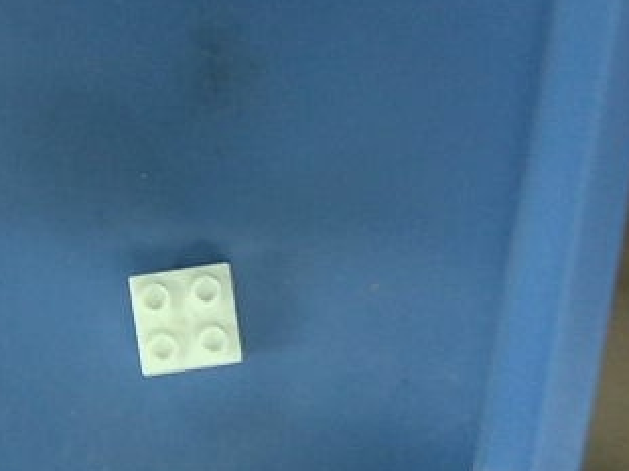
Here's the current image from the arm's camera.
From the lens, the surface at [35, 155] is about 322 millimetres away.
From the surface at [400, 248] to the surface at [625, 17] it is 101 millimetres.
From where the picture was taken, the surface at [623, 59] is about 303 millimetres away.
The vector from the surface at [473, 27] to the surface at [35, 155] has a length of 157 millimetres.
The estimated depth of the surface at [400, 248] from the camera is 328 millimetres.
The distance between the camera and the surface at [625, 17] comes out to 304 millimetres.
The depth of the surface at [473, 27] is 330 millimetres.
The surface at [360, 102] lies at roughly 328 millimetres from the camera.
